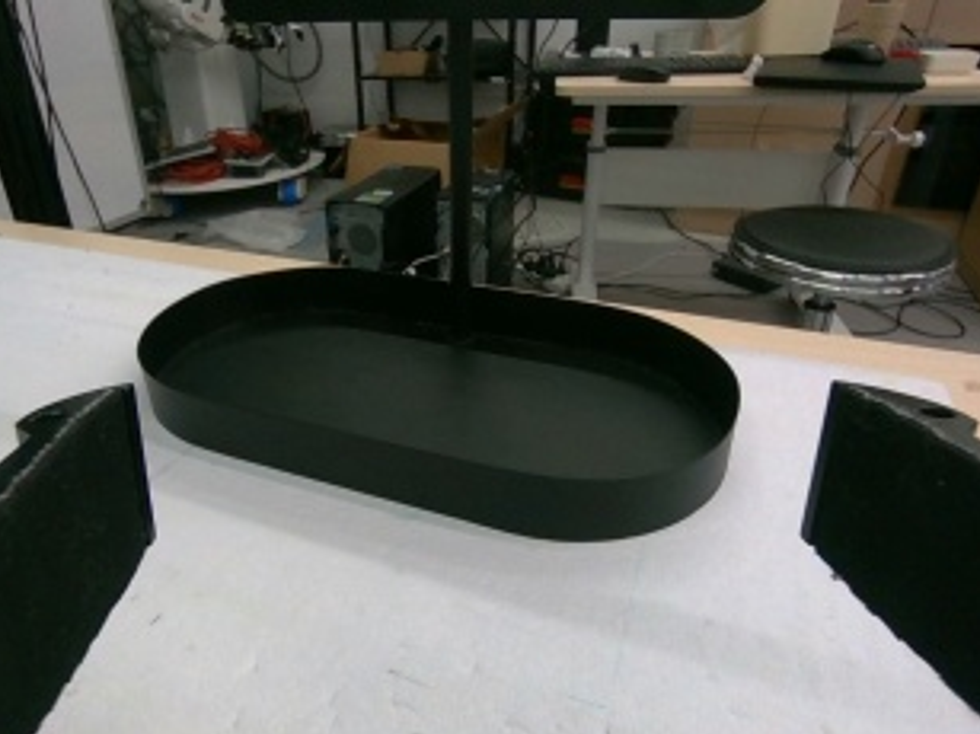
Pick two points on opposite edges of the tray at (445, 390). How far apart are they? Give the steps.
Real size ≈ 28.3 cm
Edge pixels: (138, 343), (729, 450)
Size in the image = √((729 - 138)² + (450 - 343)²) = 601 px
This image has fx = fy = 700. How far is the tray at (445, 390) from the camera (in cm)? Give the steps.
Depth = focal length × real size / size in the image = 700 × 28.3 / 601 = 33.0 cm
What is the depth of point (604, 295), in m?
1.954
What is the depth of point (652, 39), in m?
1.701
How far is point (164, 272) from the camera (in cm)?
52.6
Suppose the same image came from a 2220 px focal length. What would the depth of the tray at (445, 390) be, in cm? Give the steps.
Depth = focal length × real size / size in the image = 2220 × 28.3 / 601 = 104.5 cm
